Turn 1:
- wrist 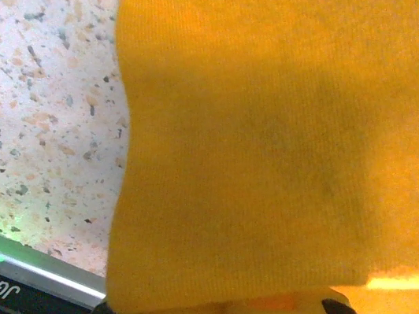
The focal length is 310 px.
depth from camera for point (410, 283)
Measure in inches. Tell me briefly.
Close to 2.5 inches.

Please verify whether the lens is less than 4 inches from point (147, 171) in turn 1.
Yes.

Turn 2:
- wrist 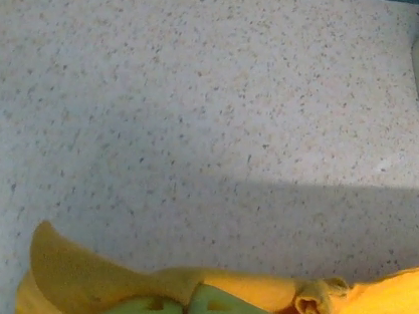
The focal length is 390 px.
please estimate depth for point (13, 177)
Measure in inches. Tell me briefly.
Looks like 10.3 inches.

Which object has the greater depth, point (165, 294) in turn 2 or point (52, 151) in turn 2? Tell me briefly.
Looks like point (52, 151) in turn 2.

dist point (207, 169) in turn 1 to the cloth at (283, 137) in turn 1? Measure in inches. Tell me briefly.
I get 0.7 inches.

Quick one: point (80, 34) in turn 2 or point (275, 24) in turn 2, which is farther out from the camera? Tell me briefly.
Point (275, 24) in turn 2, it's more distant.

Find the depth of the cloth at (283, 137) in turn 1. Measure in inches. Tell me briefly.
I'd estimate 2.6 inches.

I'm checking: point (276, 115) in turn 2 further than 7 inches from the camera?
Yes.

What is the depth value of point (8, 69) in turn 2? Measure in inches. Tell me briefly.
Roughly 11.2 inches.

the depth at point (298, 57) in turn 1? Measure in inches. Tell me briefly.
Maybe 2.6 inches.

